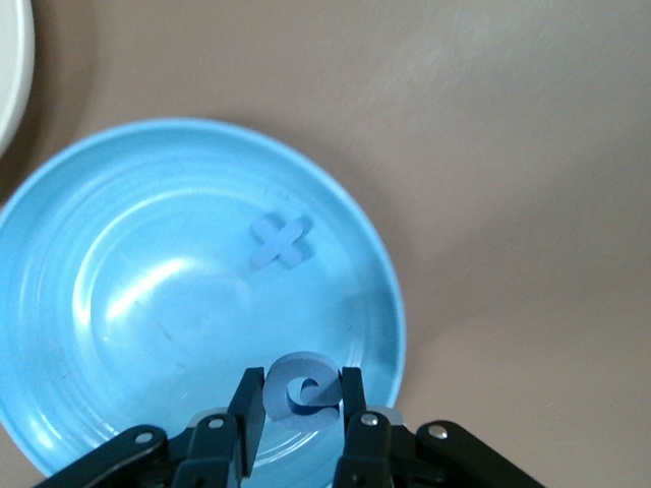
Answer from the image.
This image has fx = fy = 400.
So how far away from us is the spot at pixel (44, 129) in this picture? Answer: about 7.7 in
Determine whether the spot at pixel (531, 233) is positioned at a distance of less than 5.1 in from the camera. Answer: no
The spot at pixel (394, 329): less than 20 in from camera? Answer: yes
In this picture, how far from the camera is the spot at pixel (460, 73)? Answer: about 7.4 in
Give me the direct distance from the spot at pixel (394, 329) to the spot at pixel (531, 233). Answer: about 3.4 in
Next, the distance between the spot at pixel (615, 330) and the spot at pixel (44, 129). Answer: about 12.2 in
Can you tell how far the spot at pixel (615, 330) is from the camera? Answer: about 8.0 in
